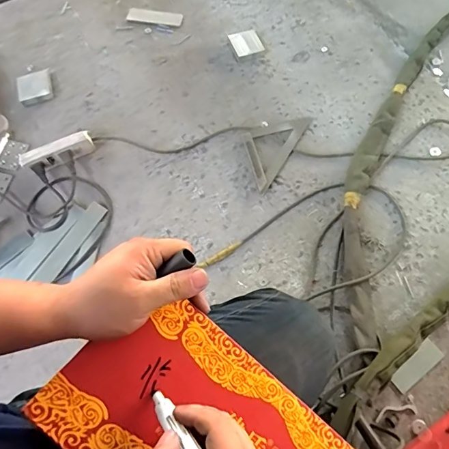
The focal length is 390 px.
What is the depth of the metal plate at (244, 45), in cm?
110.3
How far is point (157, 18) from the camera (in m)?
1.16
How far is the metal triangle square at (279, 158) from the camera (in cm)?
97.4
